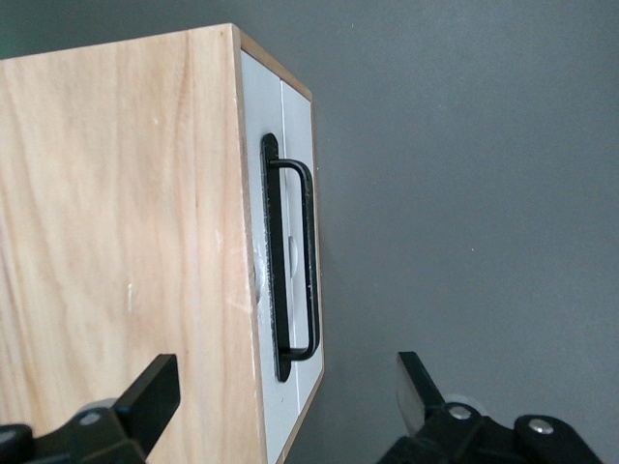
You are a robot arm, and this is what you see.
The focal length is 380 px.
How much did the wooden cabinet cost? The photo can't tell us what the cabinet cost.
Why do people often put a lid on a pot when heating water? A lid keeps heat in, so the water boils sooner.
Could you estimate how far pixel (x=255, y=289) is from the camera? About 271 millimeters
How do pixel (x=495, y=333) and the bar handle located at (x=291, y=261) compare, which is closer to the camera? The bar handle located at (x=291, y=261)
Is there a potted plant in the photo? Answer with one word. No
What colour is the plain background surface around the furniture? Dark grey
